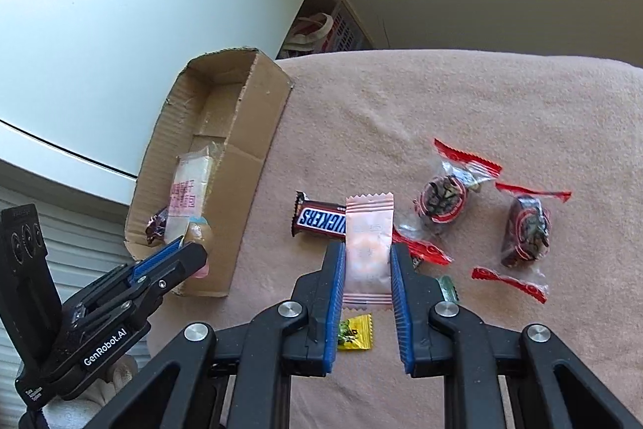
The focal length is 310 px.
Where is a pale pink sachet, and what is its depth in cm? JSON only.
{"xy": [369, 250], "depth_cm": 12.1}
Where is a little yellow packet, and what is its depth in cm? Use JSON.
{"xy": [355, 333], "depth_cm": 21.5}
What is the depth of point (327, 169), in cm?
27.4
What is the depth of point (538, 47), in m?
0.665
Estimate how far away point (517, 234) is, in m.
0.168
